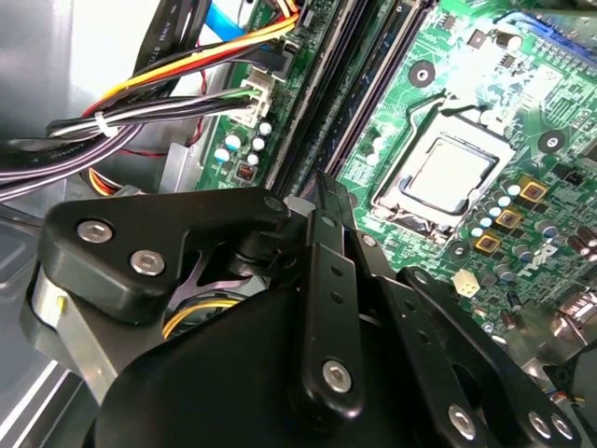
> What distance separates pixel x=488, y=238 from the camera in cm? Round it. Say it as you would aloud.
Twenty-one centimetres
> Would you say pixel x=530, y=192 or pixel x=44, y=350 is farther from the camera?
Pixel x=530, y=192
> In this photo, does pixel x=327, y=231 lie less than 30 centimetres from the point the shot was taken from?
Yes
